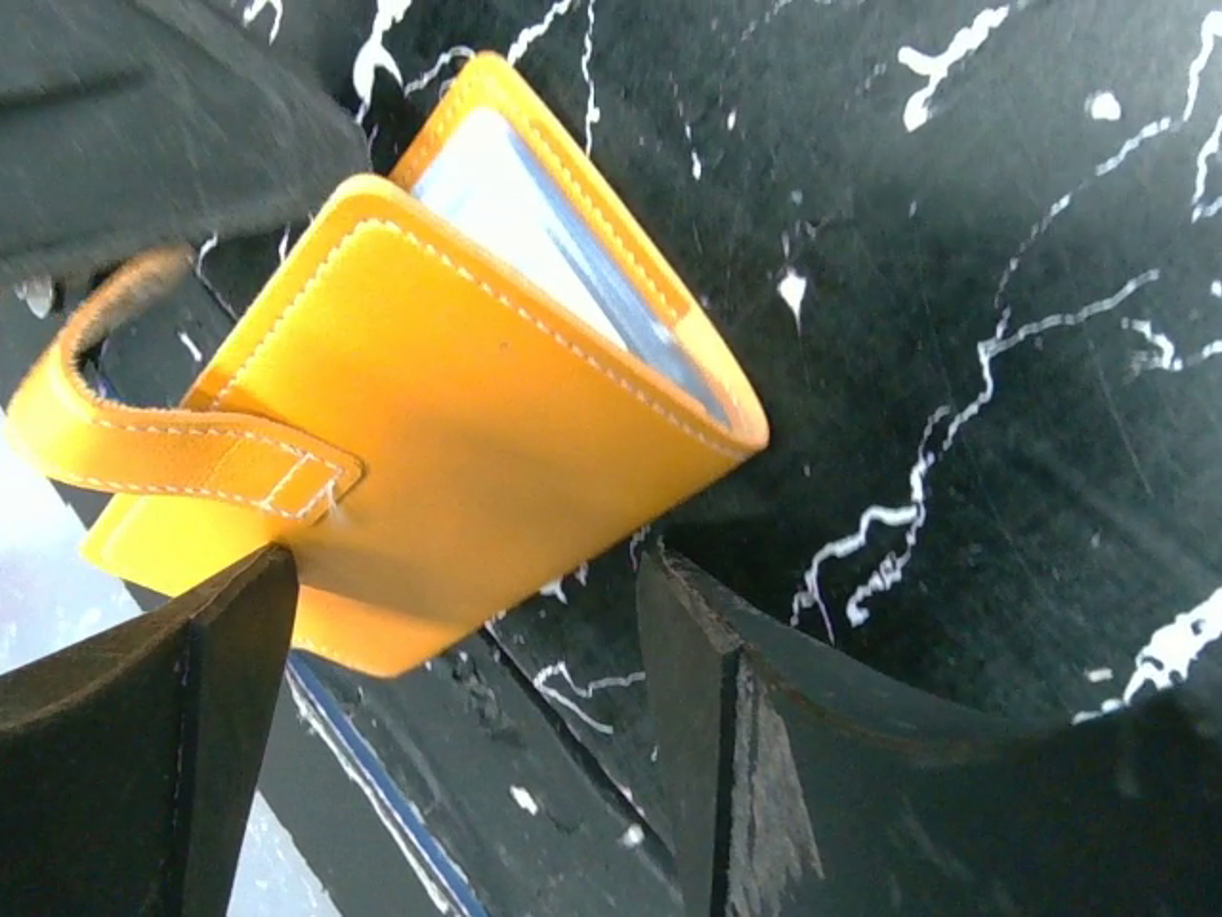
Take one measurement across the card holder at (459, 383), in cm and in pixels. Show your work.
Actual span: about 11.0 cm
Edge pixels: (106, 571), (643, 233)
Span in pixels = sqrt((643 - 106)^2 + (571 - 233)^2) = 635 px
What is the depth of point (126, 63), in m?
0.113
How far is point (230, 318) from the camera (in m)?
0.220
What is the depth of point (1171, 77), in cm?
9.5
